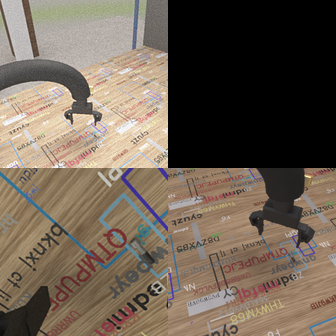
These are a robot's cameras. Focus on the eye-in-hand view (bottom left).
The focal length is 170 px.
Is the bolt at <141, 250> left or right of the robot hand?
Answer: right
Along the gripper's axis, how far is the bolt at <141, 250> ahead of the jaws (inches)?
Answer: 2.7
